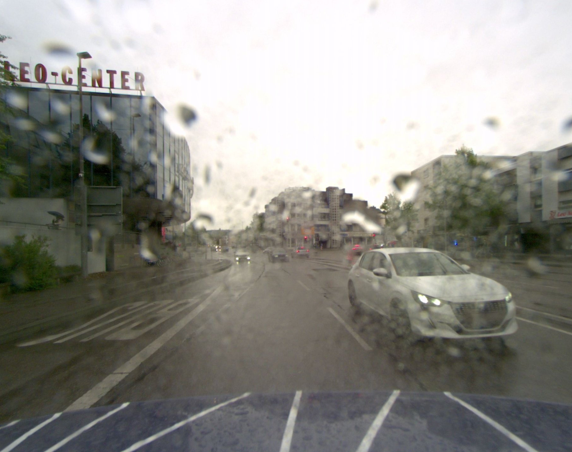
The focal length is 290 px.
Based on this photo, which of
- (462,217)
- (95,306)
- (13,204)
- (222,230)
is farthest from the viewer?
(222,230)

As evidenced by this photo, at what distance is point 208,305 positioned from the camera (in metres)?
8.69

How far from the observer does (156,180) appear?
20510mm

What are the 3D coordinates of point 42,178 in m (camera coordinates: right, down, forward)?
(-15.52, -2.92, 19.62)

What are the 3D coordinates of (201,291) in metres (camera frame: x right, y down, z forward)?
(-3.29, 2.64, 11.48)

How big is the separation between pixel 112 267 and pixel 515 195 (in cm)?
3640

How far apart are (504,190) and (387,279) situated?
28807 millimetres

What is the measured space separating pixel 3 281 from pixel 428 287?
1500cm

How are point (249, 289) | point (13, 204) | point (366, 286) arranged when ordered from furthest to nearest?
point (13, 204)
point (249, 289)
point (366, 286)

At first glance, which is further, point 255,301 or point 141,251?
point 141,251

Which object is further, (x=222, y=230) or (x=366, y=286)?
(x=222, y=230)

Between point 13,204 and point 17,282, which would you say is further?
point 13,204

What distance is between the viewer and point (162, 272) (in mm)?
20475

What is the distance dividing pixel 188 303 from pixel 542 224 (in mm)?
30664

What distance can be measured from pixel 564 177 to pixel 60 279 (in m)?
35.4

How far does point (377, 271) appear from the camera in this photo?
6.54 meters

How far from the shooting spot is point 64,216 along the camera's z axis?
19.8 meters

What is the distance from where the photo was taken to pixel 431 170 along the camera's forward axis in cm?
4654

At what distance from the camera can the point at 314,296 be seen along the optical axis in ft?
30.3

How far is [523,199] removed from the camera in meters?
26.8

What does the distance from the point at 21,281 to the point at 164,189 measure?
1131 centimetres

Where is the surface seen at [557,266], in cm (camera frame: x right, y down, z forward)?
(1426, 212, 1427)

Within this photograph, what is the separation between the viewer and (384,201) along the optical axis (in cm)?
4357
